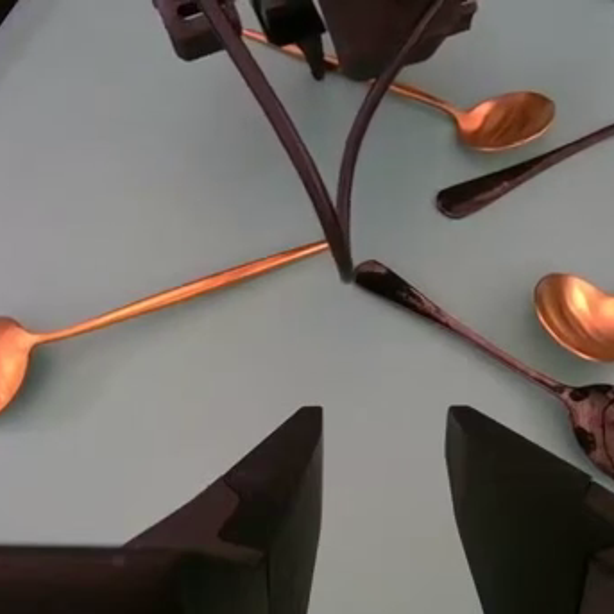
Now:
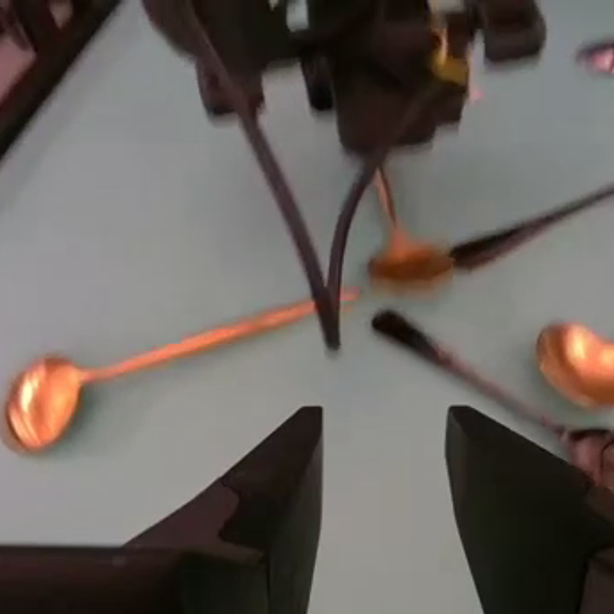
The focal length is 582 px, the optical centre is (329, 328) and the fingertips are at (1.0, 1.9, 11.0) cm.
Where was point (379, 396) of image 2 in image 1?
[363, 357]
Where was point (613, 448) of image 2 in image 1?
out of view
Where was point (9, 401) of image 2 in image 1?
out of view
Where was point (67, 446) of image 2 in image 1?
[18, 416]
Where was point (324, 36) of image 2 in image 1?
out of view
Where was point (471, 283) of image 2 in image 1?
[461, 230]
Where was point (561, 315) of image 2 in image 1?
[559, 266]
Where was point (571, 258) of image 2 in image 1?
[571, 201]
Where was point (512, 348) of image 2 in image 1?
[507, 300]
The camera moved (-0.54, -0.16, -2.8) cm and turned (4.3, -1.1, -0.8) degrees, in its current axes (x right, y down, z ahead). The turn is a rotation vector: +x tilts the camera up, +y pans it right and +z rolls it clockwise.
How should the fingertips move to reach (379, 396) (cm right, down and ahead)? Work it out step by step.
In image 1: (363, 357)
Lens distortion: small
Without the rotation = (363, 357) rotated by (-4.3, 1.1, 0.8) degrees = (374, 402)
Parallax in y = 402 − 396 = 6 px, too small to triangulate
Depth by eye ≈ 30.1 cm
Right of the camera = (x − centre x) × depth / focal length = (379 − 329) × 30.1 / 582 = 2.6 cm
Down from the camera = (y − centre y) × depth / focal length = (396 − 328) × 30.1 / 582 = 3.5 cm
Offset = (right, down, depth) − fingertips = (2.6, 3.5, 30.1) − (1.0, 1.9, 11.0) = (1.6, 1.6, 19.1) cm
Would closing now pinch that exact spot? no
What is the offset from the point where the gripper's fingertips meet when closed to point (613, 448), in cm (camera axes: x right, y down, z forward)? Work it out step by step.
In image 1: out of view, so can't triangulate
Depth by eye ≈ 27.2 cm
Right of the camera ≈ 13.4 cm
Down from the camera ≈ 5.7 cm
Offset = (right, down, depth) − fingertips = (13.4, 5.7, 27.2) − (1.0, 1.9, 11.0) = (12.4, 3.8, 16.2) cm
Would closing now pinch that exact spot? no
